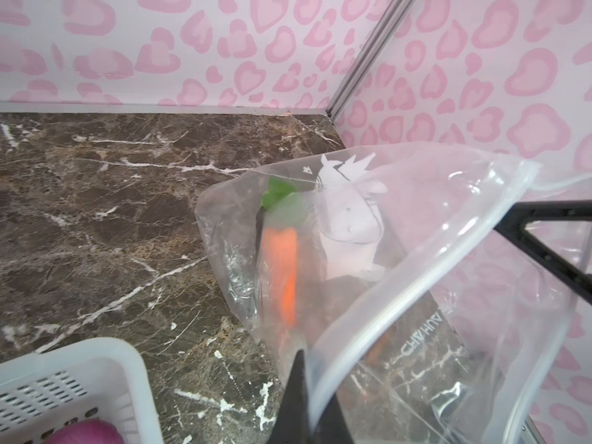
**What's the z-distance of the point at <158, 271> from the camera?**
about 35.7 cm

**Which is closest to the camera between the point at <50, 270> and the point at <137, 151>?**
the point at <50, 270>

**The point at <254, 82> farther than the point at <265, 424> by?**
about 23.2 cm

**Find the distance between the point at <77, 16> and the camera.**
about 34.7 cm

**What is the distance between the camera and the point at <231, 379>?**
about 33.6 cm

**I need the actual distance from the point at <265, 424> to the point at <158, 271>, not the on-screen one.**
about 24.0 cm

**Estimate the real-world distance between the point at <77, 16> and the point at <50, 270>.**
about 31.3 cm

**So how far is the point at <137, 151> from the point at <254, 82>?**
about 28.5 cm

